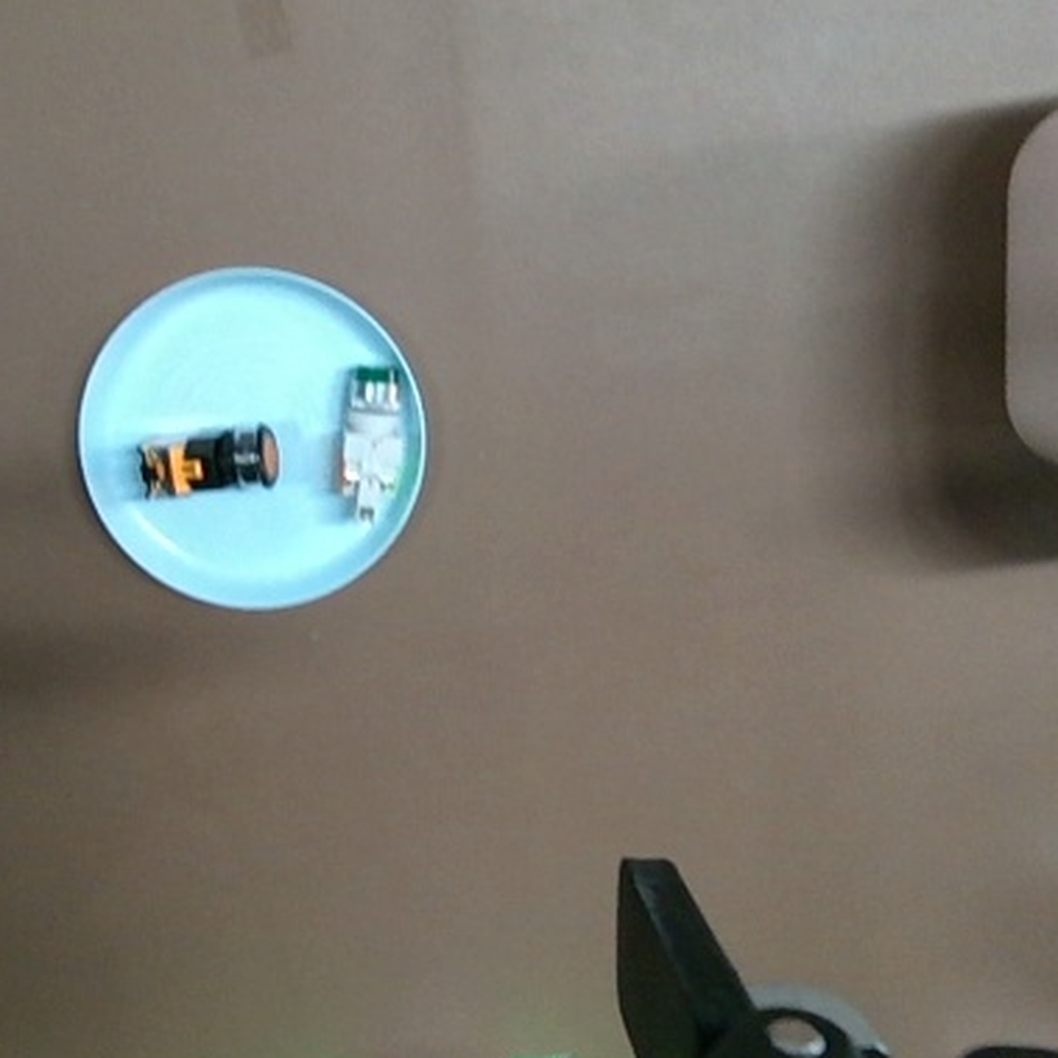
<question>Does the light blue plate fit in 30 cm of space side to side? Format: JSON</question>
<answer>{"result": true}</answer>
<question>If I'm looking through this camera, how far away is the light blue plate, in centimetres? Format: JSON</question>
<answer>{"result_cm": 57.9}</answer>
